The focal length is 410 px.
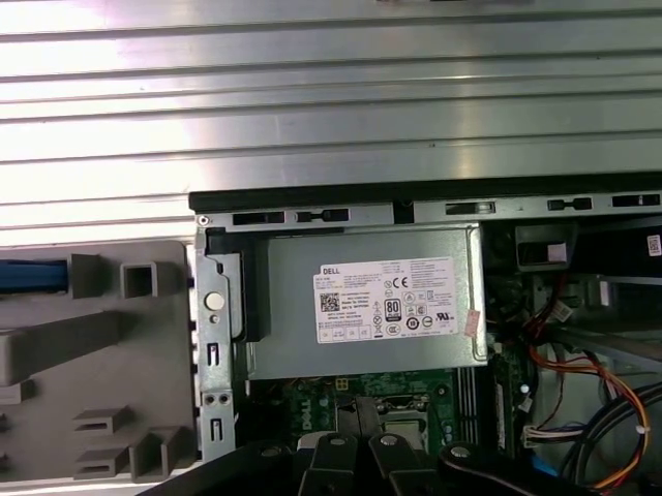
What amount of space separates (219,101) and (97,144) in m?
0.121

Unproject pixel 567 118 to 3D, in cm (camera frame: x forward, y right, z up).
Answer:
(39.1, 22.8, 13.0)

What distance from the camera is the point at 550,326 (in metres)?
0.341

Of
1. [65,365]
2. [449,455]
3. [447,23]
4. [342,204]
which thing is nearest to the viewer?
[449,455]

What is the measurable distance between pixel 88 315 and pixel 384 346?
254mm

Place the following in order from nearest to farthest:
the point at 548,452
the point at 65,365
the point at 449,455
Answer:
the point at 449,455 < the point at 548,452 < the point at 65,365

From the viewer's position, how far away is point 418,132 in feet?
1.272

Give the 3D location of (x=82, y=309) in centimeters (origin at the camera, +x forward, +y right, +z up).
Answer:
(36.8, -22.6, -5.1)

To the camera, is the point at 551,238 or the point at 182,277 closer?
the point at 551,238

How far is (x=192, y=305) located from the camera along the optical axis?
1.235 ft

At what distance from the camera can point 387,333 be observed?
22.2 centimetres

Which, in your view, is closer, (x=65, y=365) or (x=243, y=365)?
(x=243, y=365)

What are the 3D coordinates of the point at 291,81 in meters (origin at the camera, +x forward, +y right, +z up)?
(0.386, -0.038, 0.163)

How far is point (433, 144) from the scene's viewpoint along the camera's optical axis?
388mm

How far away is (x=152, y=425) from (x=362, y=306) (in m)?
0.263

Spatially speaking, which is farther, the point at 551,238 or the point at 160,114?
the point at 160,114

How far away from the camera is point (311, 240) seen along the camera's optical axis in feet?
0.729

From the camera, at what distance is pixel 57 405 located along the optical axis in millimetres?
366

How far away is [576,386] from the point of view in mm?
349

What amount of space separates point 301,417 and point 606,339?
0.250 metres

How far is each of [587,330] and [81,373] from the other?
43.8 cm

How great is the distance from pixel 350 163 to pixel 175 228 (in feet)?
0.571

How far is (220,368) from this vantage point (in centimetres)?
20.5
